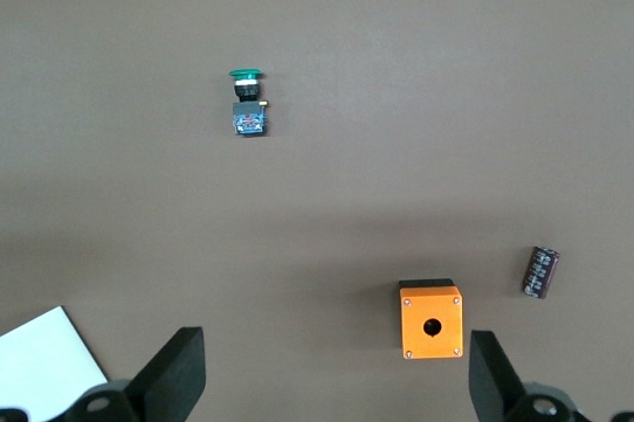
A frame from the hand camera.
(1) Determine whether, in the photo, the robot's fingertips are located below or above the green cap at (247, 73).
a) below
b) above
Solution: a)
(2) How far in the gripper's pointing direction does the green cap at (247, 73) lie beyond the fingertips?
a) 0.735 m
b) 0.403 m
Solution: b)
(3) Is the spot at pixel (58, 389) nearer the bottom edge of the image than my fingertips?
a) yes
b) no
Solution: a)
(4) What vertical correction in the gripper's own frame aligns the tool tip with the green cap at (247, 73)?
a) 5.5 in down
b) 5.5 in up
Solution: b)
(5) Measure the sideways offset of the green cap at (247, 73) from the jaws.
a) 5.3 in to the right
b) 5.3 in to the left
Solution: b)
